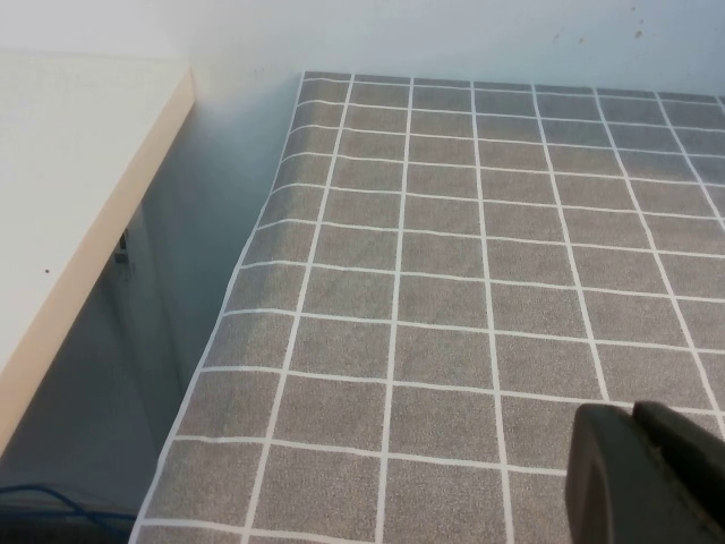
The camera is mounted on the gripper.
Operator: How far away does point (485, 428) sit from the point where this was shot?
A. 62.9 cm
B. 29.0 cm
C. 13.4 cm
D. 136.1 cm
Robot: B
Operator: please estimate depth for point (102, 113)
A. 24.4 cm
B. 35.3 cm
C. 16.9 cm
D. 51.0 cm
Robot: D
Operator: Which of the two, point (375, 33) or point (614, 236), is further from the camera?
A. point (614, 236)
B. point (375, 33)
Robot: B
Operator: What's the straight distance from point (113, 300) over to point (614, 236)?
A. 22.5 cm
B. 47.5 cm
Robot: B
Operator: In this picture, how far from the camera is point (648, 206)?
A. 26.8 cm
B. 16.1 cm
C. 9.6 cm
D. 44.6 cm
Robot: D
